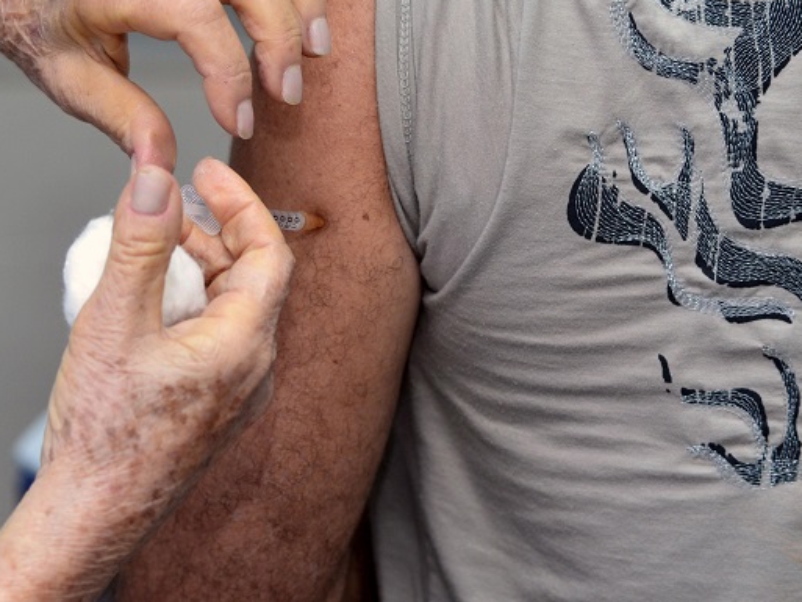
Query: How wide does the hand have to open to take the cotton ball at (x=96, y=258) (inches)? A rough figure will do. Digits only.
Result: 2
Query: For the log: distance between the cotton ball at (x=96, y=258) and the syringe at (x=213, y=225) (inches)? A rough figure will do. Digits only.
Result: 2
